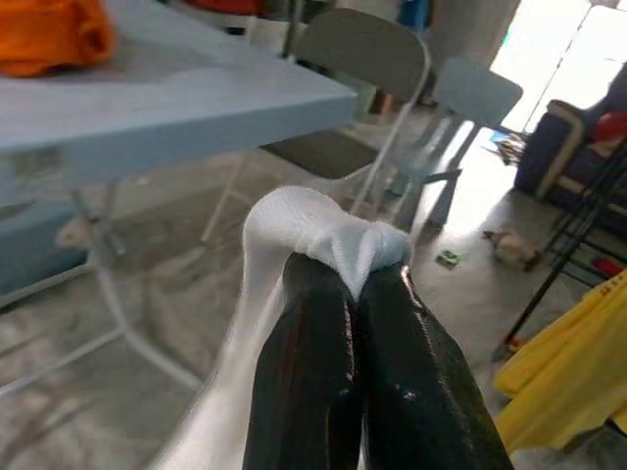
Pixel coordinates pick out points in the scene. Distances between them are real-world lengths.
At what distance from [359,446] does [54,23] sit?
416 mm

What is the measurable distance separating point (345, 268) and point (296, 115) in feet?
1.374

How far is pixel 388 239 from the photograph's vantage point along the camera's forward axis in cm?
8.3

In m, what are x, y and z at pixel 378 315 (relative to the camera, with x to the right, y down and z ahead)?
(0.010, 0.013, 0.066)

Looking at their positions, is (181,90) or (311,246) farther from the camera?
(181,90)

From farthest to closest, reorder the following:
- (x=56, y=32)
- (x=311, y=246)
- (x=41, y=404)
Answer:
(x=41, y=404), (x=56, y=32), (x=311, y=246)

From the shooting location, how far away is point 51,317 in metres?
0.971

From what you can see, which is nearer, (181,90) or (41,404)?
(181,90)

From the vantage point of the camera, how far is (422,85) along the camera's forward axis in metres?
1.071

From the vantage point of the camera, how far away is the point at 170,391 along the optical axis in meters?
0.892

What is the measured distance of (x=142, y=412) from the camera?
0.850 m

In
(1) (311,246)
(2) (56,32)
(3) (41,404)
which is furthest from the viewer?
(3) (41,404)

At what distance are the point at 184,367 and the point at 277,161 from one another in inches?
21.30

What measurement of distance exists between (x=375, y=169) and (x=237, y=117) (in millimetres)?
753

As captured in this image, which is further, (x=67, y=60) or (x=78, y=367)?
(x=78, y=367)

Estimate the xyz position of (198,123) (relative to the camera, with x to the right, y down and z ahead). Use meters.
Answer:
(-0.112, -0.105, 0.377)

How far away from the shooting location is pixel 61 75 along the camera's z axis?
37.5cm

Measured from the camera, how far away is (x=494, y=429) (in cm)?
5.9

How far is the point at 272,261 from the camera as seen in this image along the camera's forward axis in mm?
102

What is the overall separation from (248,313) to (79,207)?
30.93 inches

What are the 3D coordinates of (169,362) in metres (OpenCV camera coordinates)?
(-0.333, 0.291, 0.905)

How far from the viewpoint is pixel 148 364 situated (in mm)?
931

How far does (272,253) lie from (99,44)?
1.250 feet
